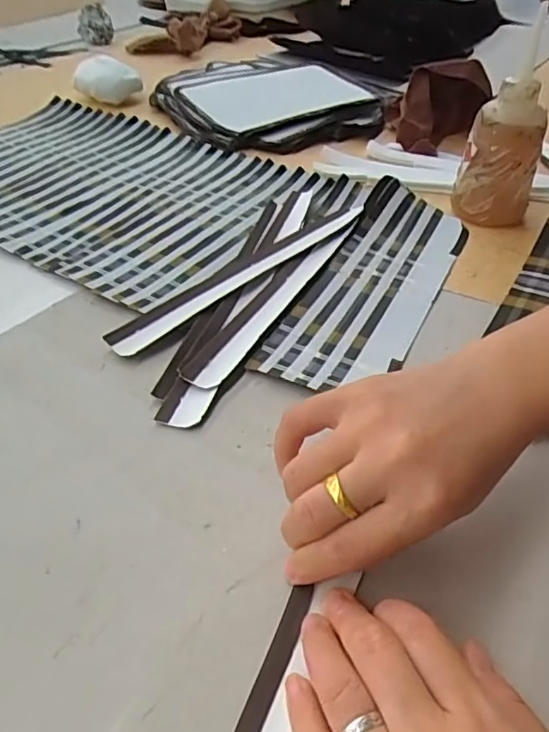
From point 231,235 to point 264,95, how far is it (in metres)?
0.359

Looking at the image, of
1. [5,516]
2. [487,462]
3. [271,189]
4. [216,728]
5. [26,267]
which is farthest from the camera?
[271,189]

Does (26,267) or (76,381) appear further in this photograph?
(26,267)

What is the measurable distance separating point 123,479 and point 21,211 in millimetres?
313

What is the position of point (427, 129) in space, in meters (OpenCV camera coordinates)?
(0.168, -0.260, 0.612)

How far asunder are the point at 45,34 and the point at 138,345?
2.749 feet

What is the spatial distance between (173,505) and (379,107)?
564 millimetres

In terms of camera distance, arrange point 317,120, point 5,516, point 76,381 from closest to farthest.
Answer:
point 5,516, point 76,381, point 317,120

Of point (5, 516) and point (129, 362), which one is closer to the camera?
point (5, 516)

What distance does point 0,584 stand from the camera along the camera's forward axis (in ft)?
0.795

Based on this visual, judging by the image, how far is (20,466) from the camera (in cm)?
28.9

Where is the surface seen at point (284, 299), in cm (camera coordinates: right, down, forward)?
(0.7, -4.8, 40.1)

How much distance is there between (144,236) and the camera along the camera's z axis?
0.463 m

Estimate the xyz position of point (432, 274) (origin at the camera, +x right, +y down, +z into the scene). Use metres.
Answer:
(0.123, -0.071, 0.433)

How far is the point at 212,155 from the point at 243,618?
0.481 metres

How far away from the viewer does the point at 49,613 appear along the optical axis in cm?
23.5

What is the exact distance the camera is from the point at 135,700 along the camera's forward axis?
0.211m

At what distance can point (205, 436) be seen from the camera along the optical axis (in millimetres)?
309

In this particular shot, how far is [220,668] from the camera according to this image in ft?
0.722

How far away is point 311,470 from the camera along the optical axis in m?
0.227

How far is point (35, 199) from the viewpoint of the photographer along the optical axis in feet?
1.667

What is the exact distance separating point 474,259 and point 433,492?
0.981 feet

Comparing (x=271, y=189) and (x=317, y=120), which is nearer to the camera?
(x=271, y=189)
